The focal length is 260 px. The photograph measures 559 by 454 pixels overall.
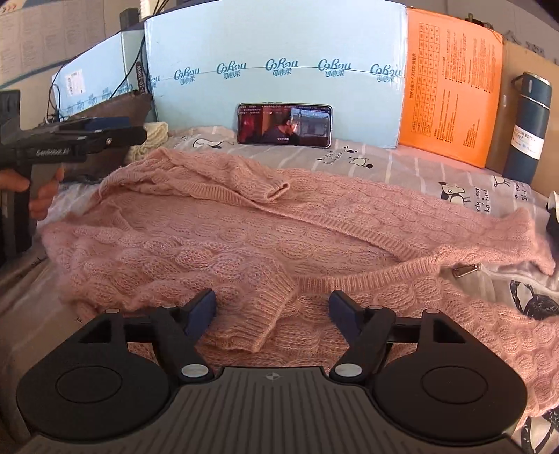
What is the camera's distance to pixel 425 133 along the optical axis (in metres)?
0.42

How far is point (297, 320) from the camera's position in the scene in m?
0.14

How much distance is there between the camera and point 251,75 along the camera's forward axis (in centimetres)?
38.8

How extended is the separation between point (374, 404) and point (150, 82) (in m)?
0.57

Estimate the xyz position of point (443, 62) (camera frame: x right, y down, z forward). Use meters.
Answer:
(0.314, -0.309, 0.318)

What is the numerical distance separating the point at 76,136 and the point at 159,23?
0.36 meters

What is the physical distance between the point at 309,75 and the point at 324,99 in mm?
48

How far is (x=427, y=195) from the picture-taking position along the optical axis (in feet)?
0.82

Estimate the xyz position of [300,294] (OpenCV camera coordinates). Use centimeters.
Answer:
(1.9, 3.9, 16.0)

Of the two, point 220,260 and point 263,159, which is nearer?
point 220,260

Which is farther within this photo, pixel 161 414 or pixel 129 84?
pixel 129 84

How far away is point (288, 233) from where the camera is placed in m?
0.22

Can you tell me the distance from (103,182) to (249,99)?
0.28 m

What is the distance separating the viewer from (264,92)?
0.41 m

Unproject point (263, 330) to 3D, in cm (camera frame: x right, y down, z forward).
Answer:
(-0.3, 5.3, 13.3)

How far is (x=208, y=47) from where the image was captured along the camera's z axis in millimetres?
364

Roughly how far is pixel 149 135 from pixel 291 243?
336 mm

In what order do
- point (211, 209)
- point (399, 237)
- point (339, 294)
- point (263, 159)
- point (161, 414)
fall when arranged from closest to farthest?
1. point (161, 414)
2. point (339, 294)
3. point (399, 237)
4. point (211, 209)
5. point (263, 159)

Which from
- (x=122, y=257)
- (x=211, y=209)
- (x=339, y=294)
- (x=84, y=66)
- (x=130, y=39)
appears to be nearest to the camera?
(x=339, y=294)

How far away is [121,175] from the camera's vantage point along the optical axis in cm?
28.0

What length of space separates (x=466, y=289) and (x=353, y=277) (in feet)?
0.34

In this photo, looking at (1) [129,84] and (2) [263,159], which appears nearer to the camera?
(2) [263,159]

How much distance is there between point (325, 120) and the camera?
402 mm
